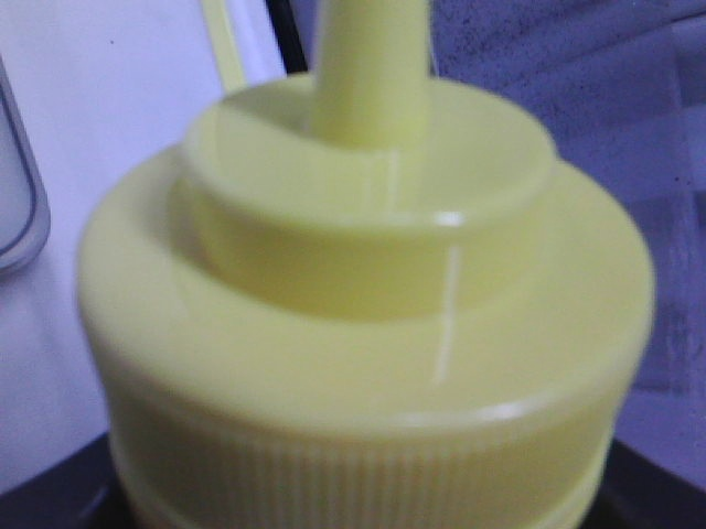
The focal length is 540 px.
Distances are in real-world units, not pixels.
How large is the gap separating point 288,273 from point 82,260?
1.05 inches

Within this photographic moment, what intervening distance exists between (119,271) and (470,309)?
41 mm

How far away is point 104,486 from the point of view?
0.213 ft

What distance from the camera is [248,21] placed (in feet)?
0.972

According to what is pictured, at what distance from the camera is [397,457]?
54 mm

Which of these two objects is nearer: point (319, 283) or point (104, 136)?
point (319, 283)

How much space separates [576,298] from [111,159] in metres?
0.214

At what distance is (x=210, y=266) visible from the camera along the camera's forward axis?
6.5 centimetres

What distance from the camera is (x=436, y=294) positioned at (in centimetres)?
6.2

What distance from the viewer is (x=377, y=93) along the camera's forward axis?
65mm

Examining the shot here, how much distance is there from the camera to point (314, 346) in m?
0.058

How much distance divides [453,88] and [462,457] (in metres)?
0.054

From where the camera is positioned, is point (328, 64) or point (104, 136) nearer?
point (328, 64)

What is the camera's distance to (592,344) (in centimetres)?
6.2

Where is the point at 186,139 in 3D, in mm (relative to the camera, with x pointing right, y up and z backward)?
(-21, 14, -70)

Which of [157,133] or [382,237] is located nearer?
[382,237]

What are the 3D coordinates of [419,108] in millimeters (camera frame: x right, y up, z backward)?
(9, 18, -69)

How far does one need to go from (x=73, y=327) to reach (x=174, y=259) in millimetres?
176

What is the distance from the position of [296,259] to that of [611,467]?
0.159 ft

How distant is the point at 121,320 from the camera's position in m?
0.060

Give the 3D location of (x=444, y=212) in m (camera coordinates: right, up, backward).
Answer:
(0.011, 0.004, -0.061)
